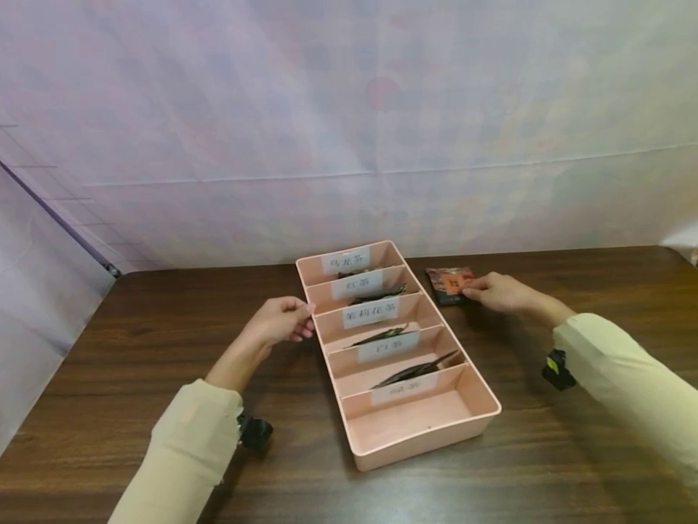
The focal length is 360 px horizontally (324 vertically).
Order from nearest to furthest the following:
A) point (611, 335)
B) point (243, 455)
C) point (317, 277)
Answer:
point (611, 335)
point (243, 455)
point (317, 277)

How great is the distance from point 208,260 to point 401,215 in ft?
1.149

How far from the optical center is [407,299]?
0.494 metres

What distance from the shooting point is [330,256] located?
1.830ft

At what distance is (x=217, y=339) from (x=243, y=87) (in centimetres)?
38.0

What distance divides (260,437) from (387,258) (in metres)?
0.338

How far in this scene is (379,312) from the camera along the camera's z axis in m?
0.494

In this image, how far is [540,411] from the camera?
42.7cm

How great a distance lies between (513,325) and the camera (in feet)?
1.741

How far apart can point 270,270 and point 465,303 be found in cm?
34.9

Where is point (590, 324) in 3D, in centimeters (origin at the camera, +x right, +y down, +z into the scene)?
(24.2, 7.0, 35.8)

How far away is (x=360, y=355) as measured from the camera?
444 mm

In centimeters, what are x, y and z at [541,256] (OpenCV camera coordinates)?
(36.3, -1.0, 67.5)

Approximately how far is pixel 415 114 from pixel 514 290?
10.27 inches

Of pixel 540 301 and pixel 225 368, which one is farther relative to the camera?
pixel 540 301

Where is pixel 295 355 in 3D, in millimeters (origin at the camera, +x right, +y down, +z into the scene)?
(-75, 147, 503)

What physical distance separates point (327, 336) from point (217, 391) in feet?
0.583

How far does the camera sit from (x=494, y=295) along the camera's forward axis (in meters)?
0.454

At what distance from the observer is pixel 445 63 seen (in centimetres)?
34.7

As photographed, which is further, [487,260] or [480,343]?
[487,260]

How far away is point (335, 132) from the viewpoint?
0.403 m

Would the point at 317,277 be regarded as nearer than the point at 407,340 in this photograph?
No

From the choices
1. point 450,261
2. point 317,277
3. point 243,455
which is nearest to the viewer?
point 243,455
